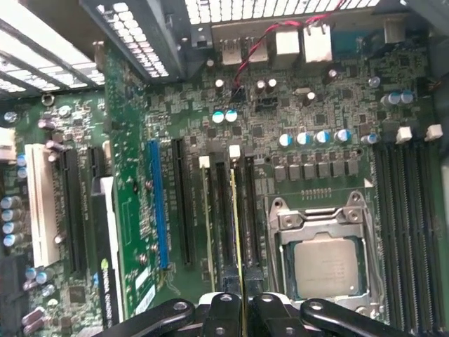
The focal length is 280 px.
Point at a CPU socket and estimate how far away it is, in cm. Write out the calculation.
Pixel: (323, 250)
Opposite edges: (270, 261), (377, 253)
Size in pixels = √((377 − 270)² + (261 − 253)²) = 107 px
Real size ≈ 7.7 cm
Depth = focal length × real size ÷ size in pixels = 280 × 7.7 ÷ 107 = 20.1 cm
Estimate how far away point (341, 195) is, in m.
0.200
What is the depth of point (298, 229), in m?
0.196
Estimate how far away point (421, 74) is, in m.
0.200
